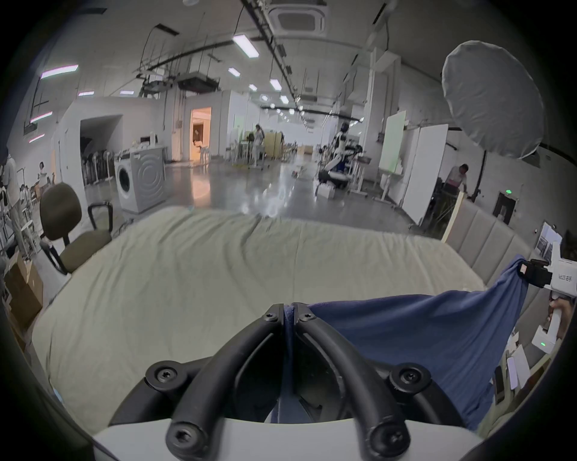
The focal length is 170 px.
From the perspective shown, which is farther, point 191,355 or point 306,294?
point 306,294

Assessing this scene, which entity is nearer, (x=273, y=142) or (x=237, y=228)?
(x=237, y=228)

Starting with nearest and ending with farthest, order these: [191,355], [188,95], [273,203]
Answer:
[191,355]
[273,203]
[188,95]

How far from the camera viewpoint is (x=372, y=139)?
15.123ft

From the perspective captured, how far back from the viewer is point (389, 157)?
3315mm

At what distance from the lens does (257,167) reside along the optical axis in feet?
16.78

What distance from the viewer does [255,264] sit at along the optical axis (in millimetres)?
579

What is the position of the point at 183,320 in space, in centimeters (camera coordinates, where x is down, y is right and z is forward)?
(22.8, -26.8, 34.4)

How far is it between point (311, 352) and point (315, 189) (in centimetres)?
367.1

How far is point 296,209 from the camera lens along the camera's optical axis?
8.019 ft

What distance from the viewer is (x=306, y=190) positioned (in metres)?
3.42

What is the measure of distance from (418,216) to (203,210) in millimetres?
3071

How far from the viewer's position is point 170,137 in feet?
16.77

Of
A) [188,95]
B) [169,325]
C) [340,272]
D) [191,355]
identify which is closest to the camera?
[191,355]

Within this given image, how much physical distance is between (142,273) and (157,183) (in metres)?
2.18

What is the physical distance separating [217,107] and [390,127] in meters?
6.19

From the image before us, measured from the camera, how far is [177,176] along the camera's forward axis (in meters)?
3.89

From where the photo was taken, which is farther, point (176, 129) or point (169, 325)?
point (176, 129)

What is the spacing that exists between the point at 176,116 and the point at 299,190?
634.9 cm

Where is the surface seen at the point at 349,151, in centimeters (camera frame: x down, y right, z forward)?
(-180.7, 138.3, 345.7)

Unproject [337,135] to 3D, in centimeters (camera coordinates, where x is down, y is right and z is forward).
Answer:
(-214.7, 108.7, 336.3)

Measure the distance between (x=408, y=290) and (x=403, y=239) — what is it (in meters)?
0.47

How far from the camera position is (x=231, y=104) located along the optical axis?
5.28 meters
